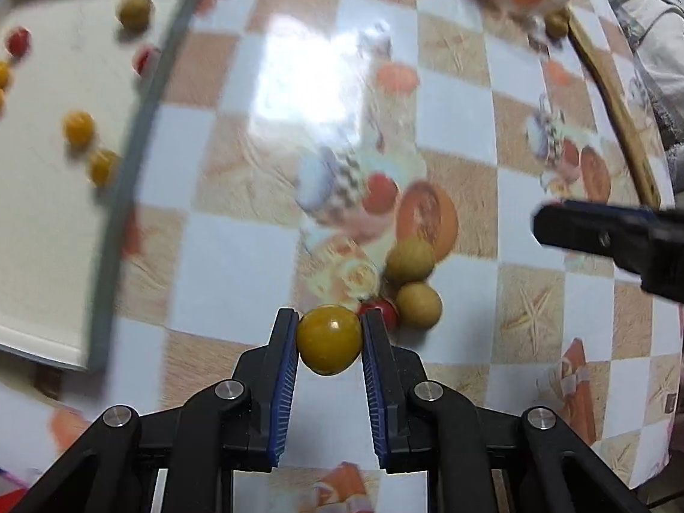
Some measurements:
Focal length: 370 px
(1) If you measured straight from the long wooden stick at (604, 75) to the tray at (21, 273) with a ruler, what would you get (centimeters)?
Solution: 51.5
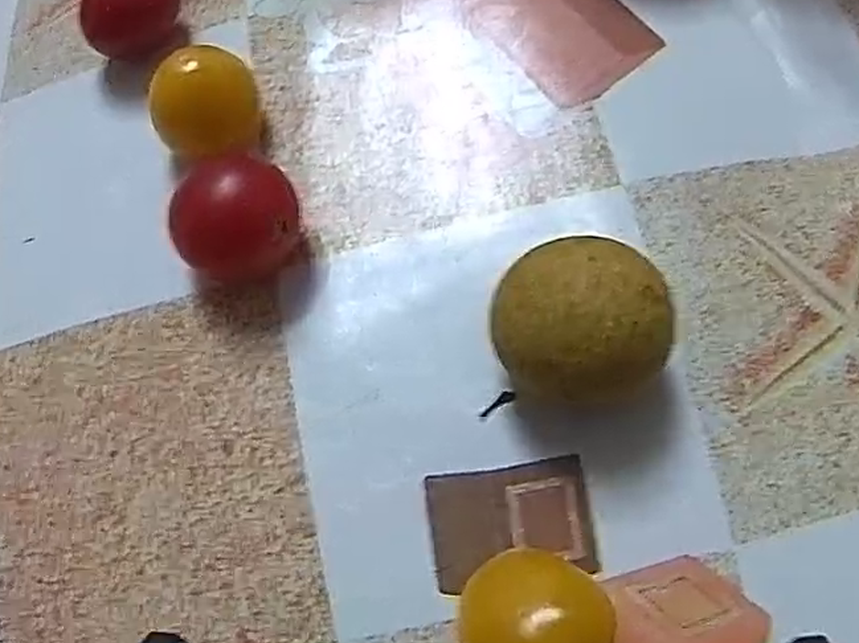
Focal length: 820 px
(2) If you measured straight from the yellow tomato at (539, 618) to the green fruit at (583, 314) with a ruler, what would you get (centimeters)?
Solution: 4.2
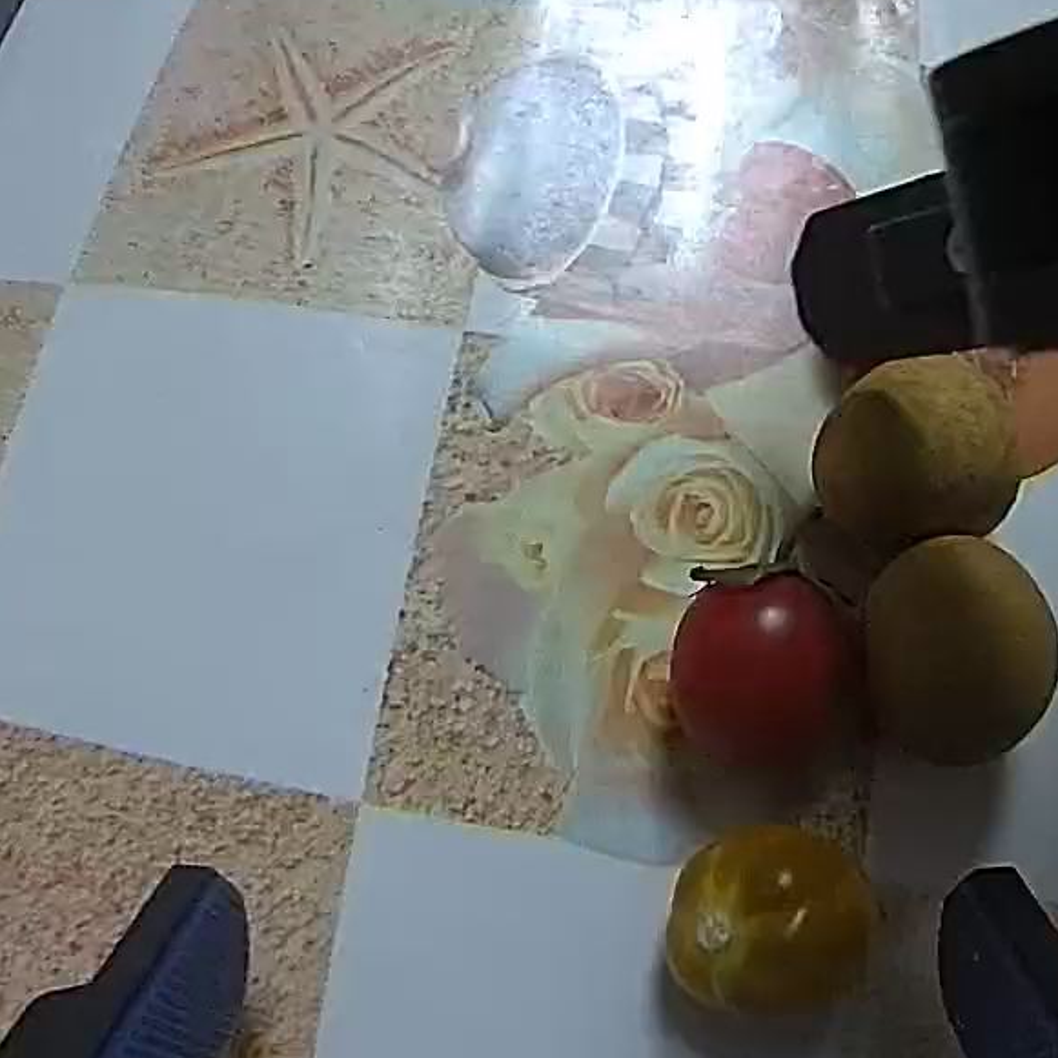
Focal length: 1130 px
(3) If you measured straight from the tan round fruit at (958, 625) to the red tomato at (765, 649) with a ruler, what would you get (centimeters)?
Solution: 2.2
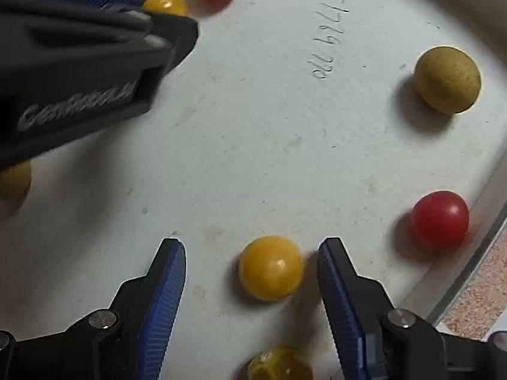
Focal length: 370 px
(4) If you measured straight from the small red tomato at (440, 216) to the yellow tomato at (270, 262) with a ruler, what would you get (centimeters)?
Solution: 5.9
